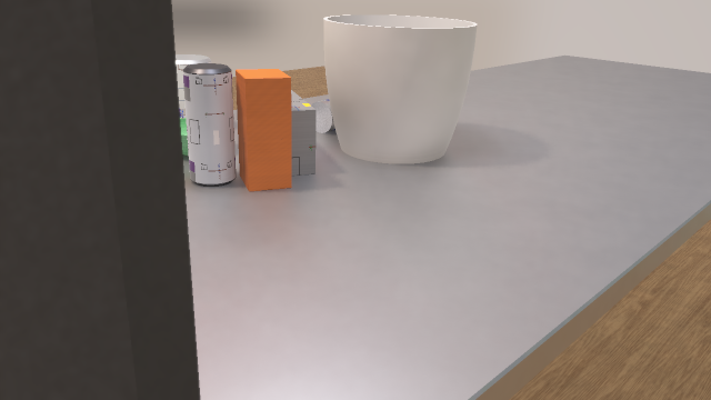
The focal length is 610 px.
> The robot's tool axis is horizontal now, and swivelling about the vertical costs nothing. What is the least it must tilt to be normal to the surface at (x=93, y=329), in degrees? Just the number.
0
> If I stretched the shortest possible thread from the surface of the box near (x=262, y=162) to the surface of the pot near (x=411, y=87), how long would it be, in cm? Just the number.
9.4
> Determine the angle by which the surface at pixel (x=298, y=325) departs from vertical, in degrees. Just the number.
90
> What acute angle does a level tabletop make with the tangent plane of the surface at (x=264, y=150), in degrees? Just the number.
90
